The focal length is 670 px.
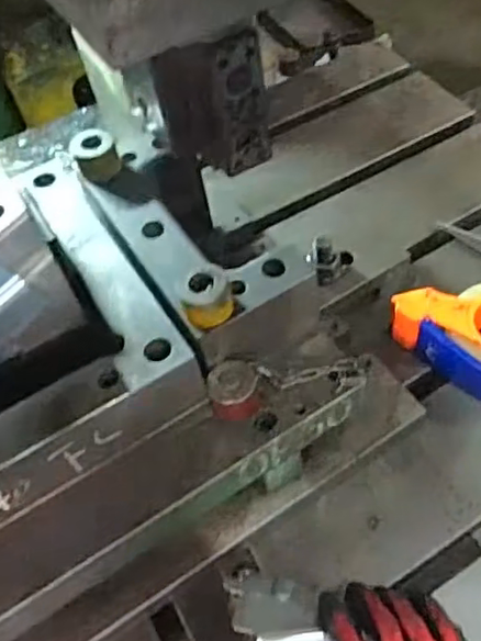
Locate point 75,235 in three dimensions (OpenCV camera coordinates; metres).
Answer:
(-0.138, -0.072, 0.575)

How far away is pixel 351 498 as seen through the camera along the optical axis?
0.626 m

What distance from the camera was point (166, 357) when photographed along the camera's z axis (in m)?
0.494

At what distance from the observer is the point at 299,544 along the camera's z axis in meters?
0.611

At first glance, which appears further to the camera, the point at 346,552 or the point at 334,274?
the point at 334,274

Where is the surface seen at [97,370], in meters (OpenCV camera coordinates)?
(-0.102, 0.035, 0.491)

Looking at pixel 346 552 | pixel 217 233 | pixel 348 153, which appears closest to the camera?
pixel 346 552

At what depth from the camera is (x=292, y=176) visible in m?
0.932

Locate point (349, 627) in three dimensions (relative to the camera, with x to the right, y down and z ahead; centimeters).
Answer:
(8.4, 23.4, 51.2)

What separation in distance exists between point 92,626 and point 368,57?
35.56 inches

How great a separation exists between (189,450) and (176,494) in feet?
0.116

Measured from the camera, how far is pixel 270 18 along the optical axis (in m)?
1.536

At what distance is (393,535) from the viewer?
23.55 inches

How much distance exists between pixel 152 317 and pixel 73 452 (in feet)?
0.368

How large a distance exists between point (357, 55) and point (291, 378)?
716mm

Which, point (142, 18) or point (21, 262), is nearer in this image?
point (142, 18)

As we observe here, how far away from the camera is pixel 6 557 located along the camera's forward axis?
507mm

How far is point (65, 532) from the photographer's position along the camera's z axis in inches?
20.25

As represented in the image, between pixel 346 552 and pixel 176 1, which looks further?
pixel 346 552

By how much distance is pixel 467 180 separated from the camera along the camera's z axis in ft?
2.945

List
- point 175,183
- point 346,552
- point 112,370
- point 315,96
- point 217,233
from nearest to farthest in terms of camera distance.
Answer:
point 112,370
point 346,552
point 175,183
point 217,233
point 315,96

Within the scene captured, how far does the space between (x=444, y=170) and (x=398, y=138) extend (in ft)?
0.258

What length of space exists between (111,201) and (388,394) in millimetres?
325
